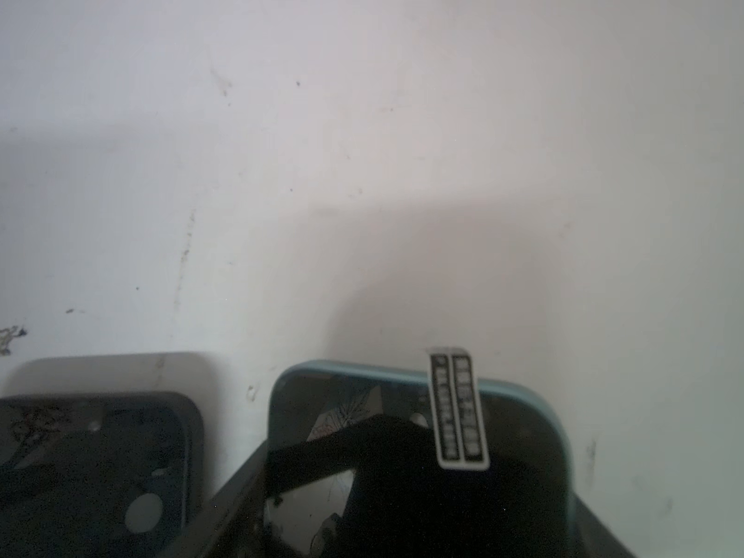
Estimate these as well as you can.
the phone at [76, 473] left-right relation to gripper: left
